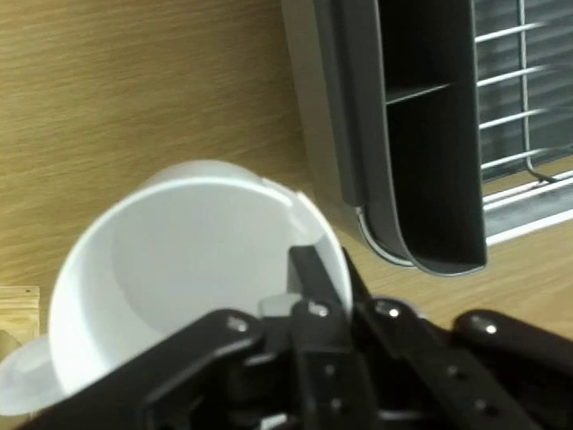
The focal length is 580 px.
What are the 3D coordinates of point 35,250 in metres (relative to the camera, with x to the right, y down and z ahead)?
(-0.177, 0.025, 0.391)

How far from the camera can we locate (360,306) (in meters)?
0.136

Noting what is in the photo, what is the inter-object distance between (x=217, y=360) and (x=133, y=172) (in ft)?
1.022

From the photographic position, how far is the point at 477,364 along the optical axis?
4.15 inches

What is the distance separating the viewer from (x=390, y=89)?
0.348m

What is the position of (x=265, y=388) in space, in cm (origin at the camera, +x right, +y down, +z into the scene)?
(-0.5, 3.7, 12.4)

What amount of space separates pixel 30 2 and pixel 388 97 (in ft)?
0.738

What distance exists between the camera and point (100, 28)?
364 millimetres

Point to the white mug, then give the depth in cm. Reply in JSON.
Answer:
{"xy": [194, 253], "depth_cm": 19.3}

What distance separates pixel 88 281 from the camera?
0.587 ft

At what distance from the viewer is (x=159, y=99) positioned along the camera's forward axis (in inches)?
15.39

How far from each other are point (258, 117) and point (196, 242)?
0.797 feet

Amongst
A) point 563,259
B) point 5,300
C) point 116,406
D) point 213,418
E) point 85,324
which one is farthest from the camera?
point 563,259

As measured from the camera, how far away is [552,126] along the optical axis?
47.6 cm

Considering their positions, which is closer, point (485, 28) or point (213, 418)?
point (213, 418)

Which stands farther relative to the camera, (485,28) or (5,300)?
(485,28)

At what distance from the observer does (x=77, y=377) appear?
0.546ft

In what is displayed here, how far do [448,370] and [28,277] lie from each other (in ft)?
1.187
